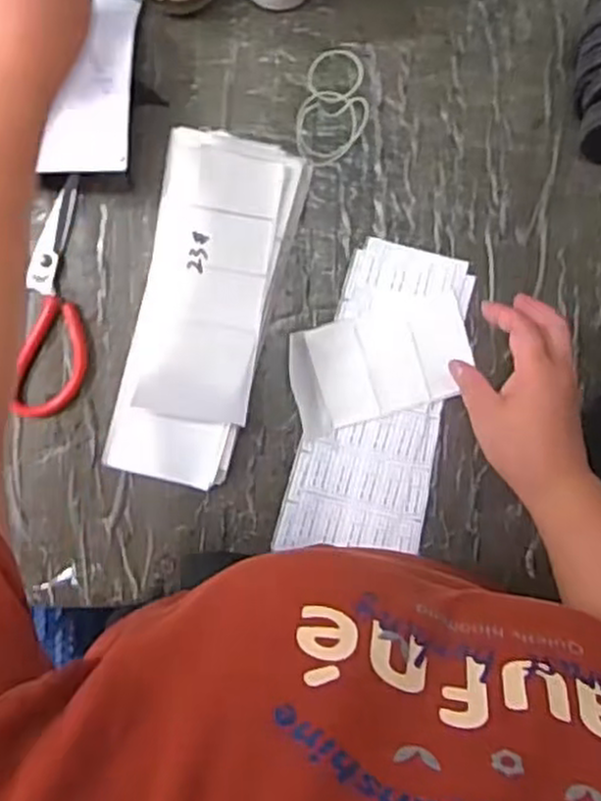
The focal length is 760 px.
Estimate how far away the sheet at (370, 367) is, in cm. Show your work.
Endpoints: (290, 388), (466, 334)
Physical size ≈ 14.7 cm
Size in the image = √((466 − 290)² + (388 − 334)²) = 184 px
Depth = focal length × physical size / size in the image = 760 × 14.7 / 184 = 60.7 cm
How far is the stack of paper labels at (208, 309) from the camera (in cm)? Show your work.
Endpoints: (244, 138), (162, 480)
Physical size ≈ 27.4 cm
Size in the image = √((244 − 162)² + (480 − 138)²) = 352 px
Depth = focal length × physical size / size in the image = 760 × 27.4 / 352 = 59.2 cm
